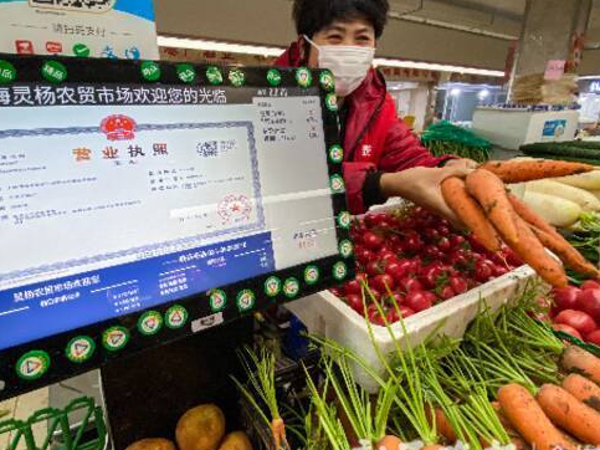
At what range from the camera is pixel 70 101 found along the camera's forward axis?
505mm

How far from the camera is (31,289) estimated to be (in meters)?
0.49

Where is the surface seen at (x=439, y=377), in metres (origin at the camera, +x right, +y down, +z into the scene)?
(0.32, 0.35, 0.94)

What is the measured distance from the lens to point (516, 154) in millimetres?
3261

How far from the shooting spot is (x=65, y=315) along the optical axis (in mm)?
512

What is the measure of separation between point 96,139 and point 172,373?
0.50m

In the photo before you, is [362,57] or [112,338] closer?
[112,338]

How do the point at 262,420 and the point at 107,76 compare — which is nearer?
the point at 107,76

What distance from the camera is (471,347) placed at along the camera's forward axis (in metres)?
1.08

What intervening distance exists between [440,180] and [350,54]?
0.80 m

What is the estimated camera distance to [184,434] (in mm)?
777

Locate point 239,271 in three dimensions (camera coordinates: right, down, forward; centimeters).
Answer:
(-10, 8, 66)

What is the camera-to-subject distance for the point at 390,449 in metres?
0.74

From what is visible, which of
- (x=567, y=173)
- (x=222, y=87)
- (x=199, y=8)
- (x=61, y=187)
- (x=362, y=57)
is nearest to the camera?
(x=61, y=187)

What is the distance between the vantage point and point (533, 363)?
103 centimetres

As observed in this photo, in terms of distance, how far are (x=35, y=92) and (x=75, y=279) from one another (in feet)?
0.82

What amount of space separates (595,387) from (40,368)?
112 centimetres

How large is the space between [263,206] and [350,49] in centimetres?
120

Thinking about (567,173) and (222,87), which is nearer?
(222,87)

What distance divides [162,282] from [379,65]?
888 centimetres

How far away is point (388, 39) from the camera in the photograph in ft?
25.3

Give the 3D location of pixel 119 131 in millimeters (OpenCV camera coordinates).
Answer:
(-257, -134, 543)

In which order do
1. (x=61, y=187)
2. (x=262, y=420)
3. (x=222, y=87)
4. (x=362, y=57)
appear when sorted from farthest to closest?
(x=362, y=57), (x=262, y=420), (x=222, y=87), (x=61, y=187)
